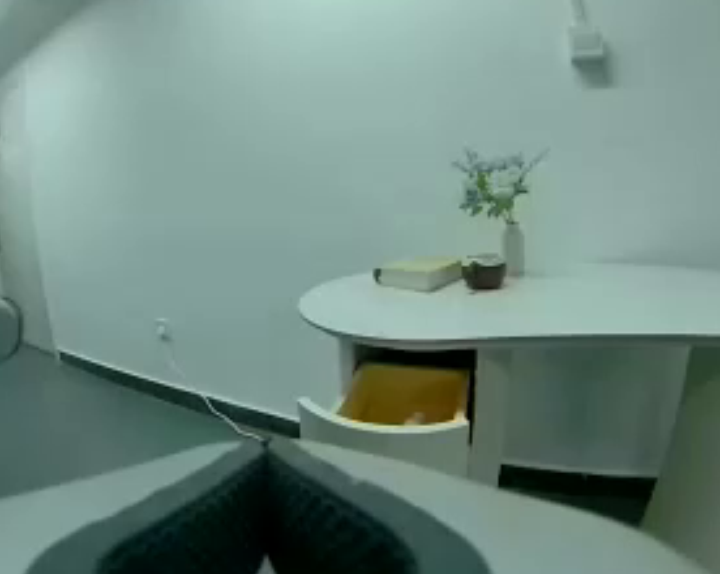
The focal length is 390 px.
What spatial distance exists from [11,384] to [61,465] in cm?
107.4

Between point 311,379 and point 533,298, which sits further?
point 311,379

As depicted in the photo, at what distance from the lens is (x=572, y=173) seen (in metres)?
1.03

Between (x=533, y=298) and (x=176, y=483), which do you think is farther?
(x=533, y=298)

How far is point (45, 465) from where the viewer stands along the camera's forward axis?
1.24 m

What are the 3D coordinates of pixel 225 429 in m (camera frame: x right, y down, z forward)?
(-0.574, 0.645, 1.640)

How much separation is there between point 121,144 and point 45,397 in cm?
150.2

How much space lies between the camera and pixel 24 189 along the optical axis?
1.98 m

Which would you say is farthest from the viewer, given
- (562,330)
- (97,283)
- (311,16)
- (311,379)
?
(97,283)

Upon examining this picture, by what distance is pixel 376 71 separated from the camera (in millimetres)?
1128

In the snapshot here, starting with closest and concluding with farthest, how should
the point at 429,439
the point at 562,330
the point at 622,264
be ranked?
the point at 429,439 → the point at 562,330 → the point at 622,264

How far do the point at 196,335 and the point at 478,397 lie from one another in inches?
50.88

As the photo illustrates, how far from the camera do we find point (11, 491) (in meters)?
1.05

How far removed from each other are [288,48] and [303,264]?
30.10 inches

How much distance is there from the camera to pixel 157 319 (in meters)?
1.73

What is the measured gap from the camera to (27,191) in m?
1.98

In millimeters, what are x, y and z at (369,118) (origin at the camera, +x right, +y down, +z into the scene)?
(42, -521, 1173)

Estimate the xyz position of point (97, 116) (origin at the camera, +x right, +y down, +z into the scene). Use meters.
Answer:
(-1.302, -0.868, 1.585)

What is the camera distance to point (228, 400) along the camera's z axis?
167.1 cm

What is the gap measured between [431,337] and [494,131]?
714 mm

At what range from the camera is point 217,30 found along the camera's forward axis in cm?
125.8

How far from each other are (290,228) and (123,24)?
133.9cm

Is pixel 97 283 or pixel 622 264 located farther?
pixel 97 283
